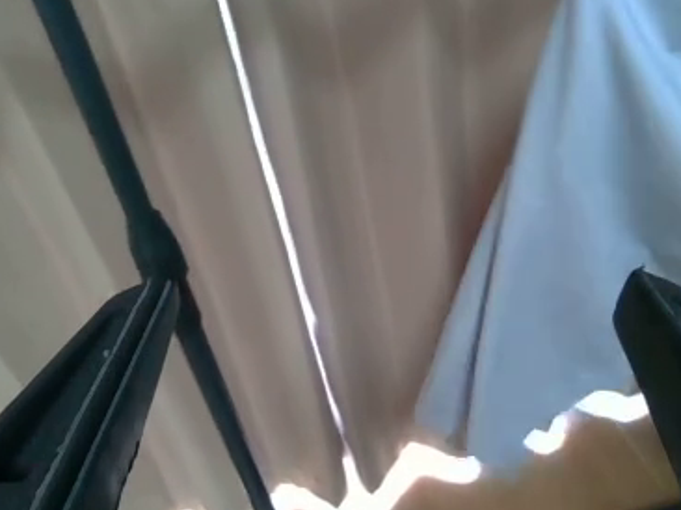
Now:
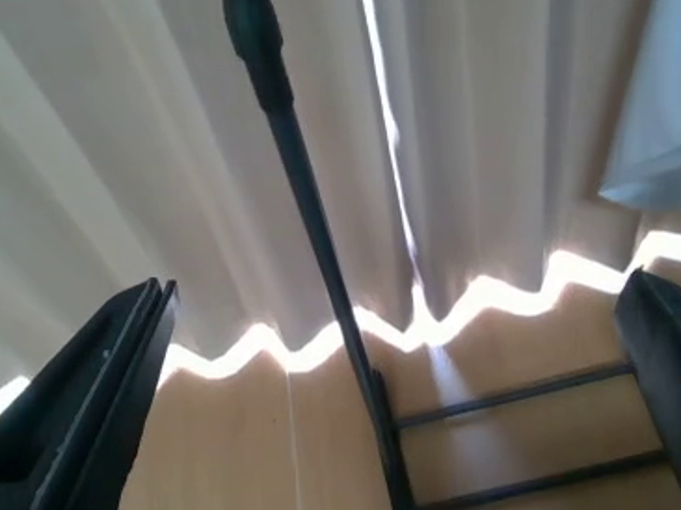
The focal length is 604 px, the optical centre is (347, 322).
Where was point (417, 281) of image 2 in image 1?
[347, 453]
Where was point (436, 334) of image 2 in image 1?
[371, 507]
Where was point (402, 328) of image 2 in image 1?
[337, 503]
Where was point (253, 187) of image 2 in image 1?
[175, 375]
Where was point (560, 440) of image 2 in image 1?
out of view
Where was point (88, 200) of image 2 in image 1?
[1, 396]
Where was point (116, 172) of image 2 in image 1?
[32, 367]
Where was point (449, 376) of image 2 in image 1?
out of view
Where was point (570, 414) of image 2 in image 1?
out of view
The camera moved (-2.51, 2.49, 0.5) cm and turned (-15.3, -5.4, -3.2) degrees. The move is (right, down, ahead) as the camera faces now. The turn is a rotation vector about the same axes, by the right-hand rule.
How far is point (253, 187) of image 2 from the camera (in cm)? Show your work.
Match in image 1: (175, 375)
Lens distortion: small
Corrected for the turn = (175, 375) rotated by (15.3, 5.4, 3.2) degrees = (235, 205)
Disparity in x = 235 − 253 = -18 px
Pixels from centre = 235 − 347 = -112 px
Depth = (focal length × move right − pixels from centre × move ahead) / disparity = (604 × (-2.51) − (-112) × 0.5) / (-18) = (-1516.04 − (-56)) / (-18) = -1460.04 / (-18) = 81.1 cm
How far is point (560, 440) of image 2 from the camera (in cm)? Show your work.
Match in image 1: out of view, so can't triangulate
Estimated depth ≈ 103.0 cm
